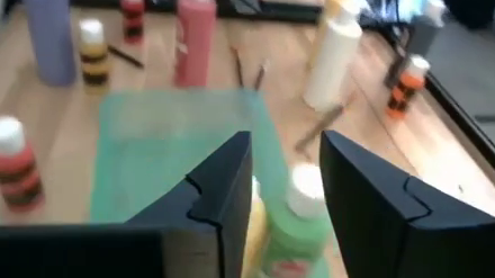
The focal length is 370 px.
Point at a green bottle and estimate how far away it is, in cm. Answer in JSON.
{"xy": [299, 223], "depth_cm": 23.4}
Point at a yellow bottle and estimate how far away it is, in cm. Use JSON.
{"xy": [259, 218], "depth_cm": 23.2}
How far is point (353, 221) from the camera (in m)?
0.08
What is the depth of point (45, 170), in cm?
39.1
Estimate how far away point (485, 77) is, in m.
2.59
